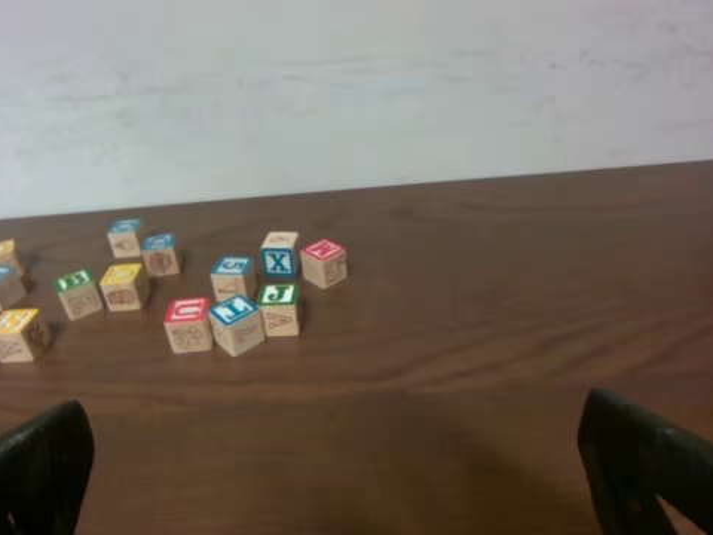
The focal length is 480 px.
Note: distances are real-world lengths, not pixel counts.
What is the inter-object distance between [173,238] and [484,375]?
1.019 feet

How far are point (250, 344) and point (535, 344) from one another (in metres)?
0.211

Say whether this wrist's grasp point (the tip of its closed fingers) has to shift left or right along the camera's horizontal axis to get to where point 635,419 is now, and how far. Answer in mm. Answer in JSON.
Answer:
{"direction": "right", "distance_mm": 53}

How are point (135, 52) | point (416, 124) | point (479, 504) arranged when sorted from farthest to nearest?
point (416, 124), point (135, 52), point (479, 504)

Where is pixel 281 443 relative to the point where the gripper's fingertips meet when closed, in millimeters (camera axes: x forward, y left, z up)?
(197, 40, -73)

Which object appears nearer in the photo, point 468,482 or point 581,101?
point 468,482

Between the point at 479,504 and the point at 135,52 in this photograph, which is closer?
the point at 479,504

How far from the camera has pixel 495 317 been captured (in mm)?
388

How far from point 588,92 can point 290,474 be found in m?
0.558

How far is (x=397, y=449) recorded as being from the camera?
0.937 ft

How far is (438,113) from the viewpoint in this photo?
0.587 meters

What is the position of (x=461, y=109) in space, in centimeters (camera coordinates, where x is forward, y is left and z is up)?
(58.8, -12.5, 19.1)

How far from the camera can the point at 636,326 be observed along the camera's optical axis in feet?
1.222

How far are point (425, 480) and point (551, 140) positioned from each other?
49.3 centimetres

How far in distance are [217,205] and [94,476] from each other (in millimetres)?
382

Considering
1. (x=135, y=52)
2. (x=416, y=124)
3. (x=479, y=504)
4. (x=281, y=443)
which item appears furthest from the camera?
(x=416, y=124)

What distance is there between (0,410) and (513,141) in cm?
59.3

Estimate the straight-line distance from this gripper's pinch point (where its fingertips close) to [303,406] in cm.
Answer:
23.1

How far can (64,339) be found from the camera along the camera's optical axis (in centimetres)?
38.4

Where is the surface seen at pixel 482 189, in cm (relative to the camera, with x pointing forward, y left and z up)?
(60.1, -15.3, 9.6)

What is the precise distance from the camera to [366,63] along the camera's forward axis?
549mm

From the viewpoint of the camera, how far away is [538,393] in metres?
0.319

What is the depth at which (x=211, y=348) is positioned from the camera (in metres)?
0.368

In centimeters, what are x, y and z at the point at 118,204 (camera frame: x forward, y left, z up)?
(60.3, 30.9, 8.2)

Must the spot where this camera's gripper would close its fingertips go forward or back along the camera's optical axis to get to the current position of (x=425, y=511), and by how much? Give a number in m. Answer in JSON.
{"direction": "forward", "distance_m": 0.158}

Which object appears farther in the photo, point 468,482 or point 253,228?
point 253,228

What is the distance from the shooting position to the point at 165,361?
0.357m
